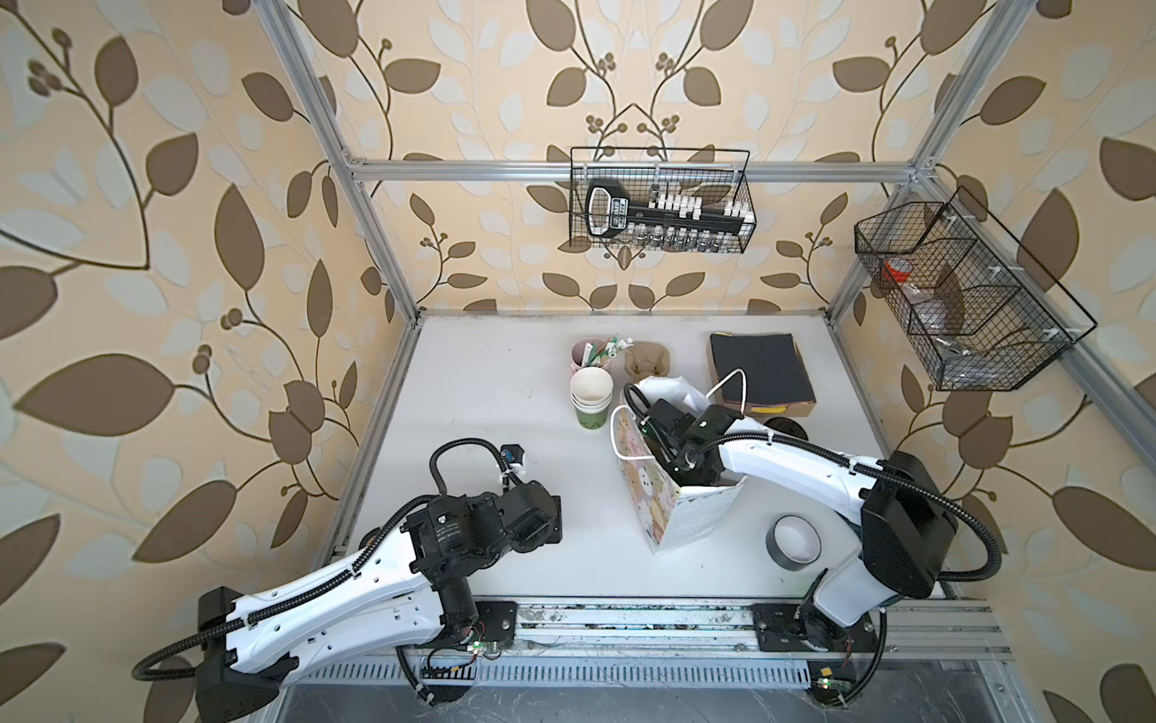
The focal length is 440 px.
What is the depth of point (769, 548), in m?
0.84
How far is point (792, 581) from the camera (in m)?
0.80
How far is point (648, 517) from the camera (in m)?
0.78
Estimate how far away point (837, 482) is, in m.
0.48
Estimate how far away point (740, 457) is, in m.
0.56
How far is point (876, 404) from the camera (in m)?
1.09
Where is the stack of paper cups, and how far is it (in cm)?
(590, 390), 96.7 cm
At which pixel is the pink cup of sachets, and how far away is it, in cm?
(585, 352), 90.0 cm
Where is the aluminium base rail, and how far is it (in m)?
(736, 621), 0.767 m
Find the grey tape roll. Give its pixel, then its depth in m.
(783, 563), 0.826 m
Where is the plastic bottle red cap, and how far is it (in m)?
(924, 299), 0.703 m
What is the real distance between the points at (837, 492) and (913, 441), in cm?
66.9
